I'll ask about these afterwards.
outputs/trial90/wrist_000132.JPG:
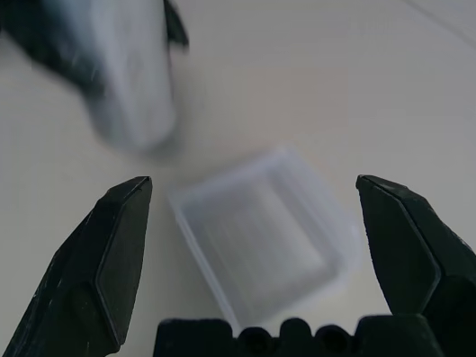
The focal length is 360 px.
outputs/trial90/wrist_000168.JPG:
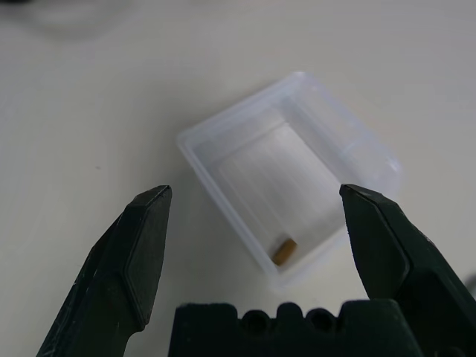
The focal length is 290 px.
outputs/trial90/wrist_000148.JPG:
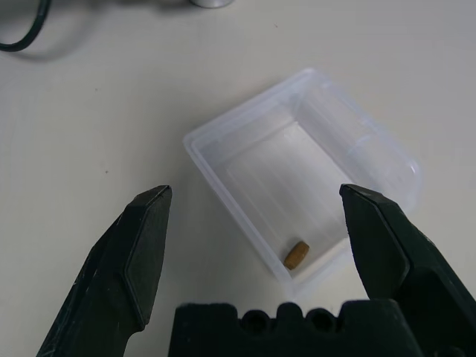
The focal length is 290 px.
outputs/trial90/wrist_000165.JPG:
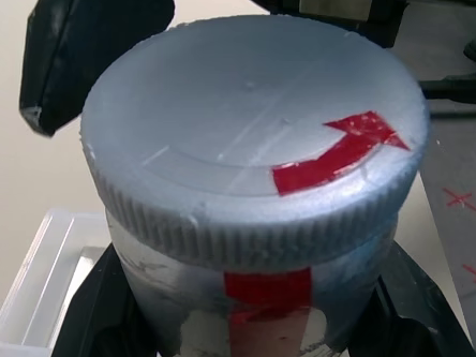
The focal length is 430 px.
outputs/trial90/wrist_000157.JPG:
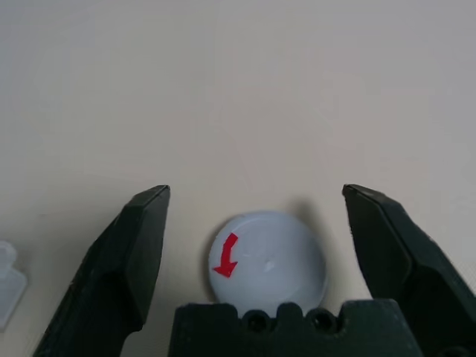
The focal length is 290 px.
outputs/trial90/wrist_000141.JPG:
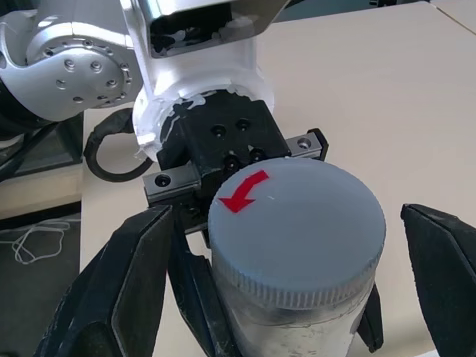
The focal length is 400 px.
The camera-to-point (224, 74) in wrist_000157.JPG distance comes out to 209 mm.
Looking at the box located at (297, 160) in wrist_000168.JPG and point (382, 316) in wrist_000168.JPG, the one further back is the box located at (297, 160) in wrist_000168.JPG.
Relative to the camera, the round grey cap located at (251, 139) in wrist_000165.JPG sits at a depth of 65 mm.
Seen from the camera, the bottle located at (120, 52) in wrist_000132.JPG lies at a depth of 182 mm.
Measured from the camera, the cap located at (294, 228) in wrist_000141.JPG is 116 mm away.
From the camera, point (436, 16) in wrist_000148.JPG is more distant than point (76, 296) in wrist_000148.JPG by 222 mm.
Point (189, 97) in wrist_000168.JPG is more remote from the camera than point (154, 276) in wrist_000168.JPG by 150 mm.
